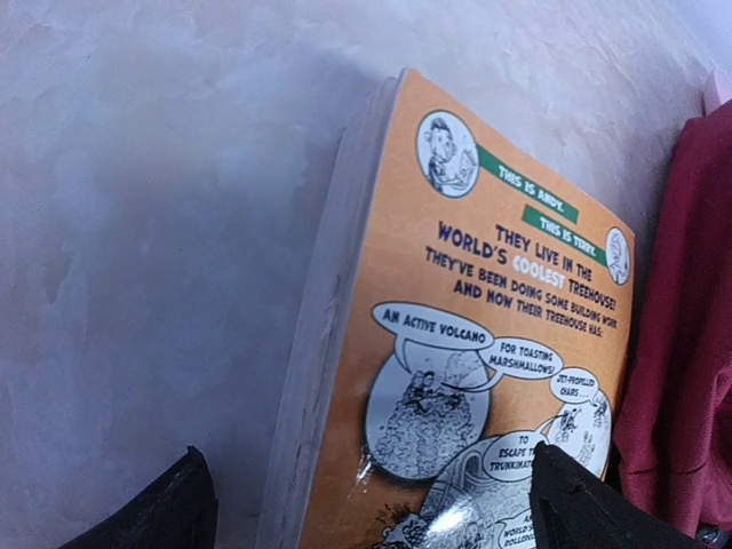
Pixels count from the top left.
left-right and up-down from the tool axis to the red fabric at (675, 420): Right: 12.8 cm, down: 2.3 cm.
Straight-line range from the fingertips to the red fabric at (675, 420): 13.2 cm.
